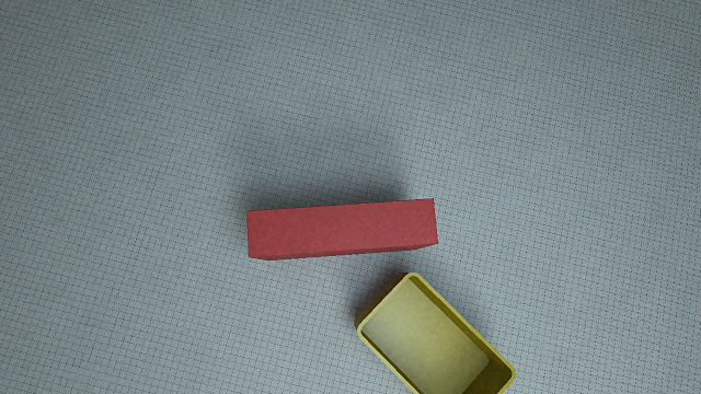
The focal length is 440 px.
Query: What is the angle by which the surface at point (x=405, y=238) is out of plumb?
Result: 90 deg
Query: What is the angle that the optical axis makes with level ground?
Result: 80 deg
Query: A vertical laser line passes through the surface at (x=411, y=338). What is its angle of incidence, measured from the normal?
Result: 0 deg
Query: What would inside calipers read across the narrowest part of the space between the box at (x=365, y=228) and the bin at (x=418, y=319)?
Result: 3.0 cm
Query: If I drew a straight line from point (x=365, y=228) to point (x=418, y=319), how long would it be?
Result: 20.5 cm
